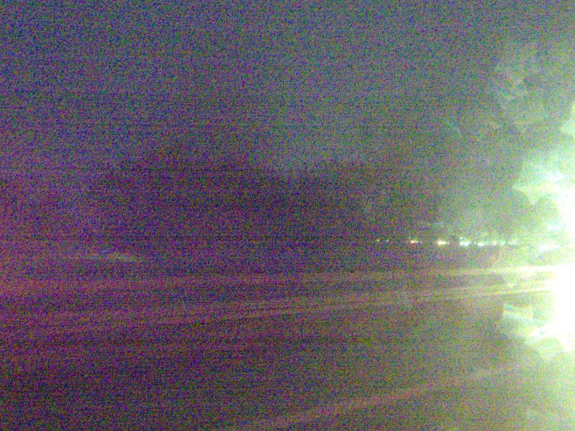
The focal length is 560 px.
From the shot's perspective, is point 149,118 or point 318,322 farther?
point 149,118

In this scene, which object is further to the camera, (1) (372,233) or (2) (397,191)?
(1) (372,233)

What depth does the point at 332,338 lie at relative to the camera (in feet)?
32.6

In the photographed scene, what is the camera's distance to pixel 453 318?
40.3ft

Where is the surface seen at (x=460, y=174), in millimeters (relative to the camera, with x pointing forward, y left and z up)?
(21504, -6771, 1554)

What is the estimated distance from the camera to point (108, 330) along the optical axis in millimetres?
8655

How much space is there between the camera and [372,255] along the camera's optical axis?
61.3 ft

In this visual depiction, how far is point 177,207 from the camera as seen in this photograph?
14452 millimetres

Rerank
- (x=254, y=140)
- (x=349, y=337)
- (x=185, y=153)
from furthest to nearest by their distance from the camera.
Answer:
1. (x=185, y=153)
2. (x=254, y=140)
3. (x=349, y=337)

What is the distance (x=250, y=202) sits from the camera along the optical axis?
12.5m

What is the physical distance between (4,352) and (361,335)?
5854 millimetres

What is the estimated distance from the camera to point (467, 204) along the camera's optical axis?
21.1 metres

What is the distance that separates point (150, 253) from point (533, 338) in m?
8.23

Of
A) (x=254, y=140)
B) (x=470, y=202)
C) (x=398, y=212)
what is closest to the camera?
(x=254, y=140)

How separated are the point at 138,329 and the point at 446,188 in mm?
15214

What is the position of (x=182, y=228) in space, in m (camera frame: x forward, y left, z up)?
(14.01, 2.57, -0.31)

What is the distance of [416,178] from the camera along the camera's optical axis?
22.0 metres

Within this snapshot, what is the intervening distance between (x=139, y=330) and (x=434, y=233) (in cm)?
1348

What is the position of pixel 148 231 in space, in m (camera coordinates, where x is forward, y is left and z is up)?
(14.15, 3.41, -0.39)

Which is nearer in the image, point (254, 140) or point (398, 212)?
point (254, 140)

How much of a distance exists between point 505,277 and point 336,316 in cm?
667

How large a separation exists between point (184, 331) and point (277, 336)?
1579 mm

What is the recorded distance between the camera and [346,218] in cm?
2127
